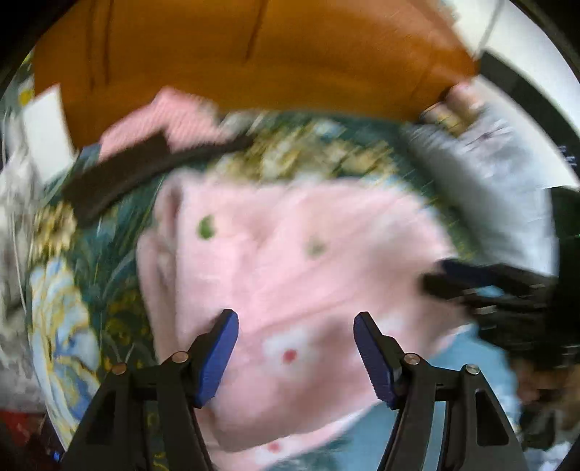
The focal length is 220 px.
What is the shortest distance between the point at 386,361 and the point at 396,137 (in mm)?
615

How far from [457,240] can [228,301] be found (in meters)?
0.433

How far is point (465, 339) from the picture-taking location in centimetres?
23.9

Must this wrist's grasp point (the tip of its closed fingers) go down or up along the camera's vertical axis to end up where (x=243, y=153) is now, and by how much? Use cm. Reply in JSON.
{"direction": "up", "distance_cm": 17.4}

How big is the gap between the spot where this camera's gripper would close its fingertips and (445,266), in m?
0.154

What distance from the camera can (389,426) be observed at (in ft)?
0.527

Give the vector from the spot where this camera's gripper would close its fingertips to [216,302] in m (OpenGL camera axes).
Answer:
(-0.042, 0.006, 0.010)

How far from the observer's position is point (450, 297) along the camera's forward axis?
138 mm

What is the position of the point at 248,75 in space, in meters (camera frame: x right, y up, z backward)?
(-0.087, 0.365, -0.350)

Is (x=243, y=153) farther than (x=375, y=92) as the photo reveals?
No

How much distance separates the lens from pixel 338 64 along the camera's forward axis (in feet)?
1.301

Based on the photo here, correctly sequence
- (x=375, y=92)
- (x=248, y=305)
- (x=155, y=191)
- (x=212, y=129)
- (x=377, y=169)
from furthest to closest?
(x=375, y=92)
(x=377, y=169)
(x=212, y=129)
(x=155, y=191)
(x=248, y=305)

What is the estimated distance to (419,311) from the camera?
0.155m

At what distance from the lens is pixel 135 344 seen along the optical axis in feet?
0.468

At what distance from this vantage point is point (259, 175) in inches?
10.76

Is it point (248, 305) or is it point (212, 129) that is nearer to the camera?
point (248, 305)

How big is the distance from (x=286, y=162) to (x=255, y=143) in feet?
0.192

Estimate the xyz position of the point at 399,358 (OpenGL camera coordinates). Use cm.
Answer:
(4.4, -4.4, -7.5)

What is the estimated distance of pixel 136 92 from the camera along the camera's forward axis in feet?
0.815

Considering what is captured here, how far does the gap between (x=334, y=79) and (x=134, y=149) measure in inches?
18.89

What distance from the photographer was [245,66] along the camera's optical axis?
1.090 ft

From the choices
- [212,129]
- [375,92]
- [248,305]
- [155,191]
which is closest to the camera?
[248,305]

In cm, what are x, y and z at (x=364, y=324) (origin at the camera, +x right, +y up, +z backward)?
(3.7, -3.6, -10.4)

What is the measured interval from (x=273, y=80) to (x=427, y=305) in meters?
0.499

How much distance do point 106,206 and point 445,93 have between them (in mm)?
1133

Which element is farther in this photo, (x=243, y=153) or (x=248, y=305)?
(x=243, y=153)

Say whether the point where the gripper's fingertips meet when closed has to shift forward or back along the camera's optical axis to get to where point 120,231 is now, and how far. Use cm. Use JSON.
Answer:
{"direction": "forward", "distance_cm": 5.5}
